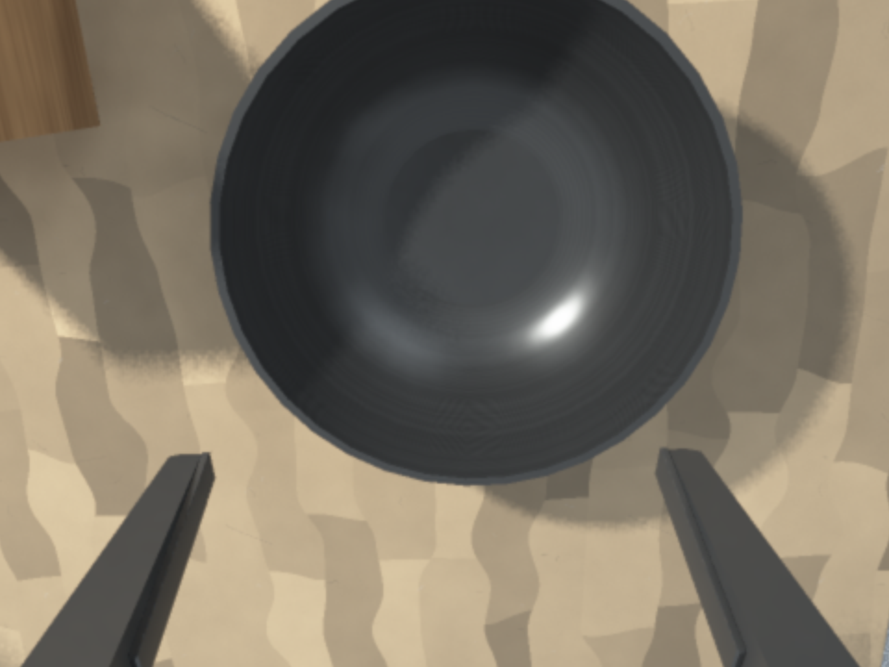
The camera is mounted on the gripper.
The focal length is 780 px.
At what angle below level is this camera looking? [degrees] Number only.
71
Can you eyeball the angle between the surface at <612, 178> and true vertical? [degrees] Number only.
52
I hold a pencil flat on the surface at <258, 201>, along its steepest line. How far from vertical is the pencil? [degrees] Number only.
24
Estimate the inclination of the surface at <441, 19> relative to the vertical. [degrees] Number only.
32
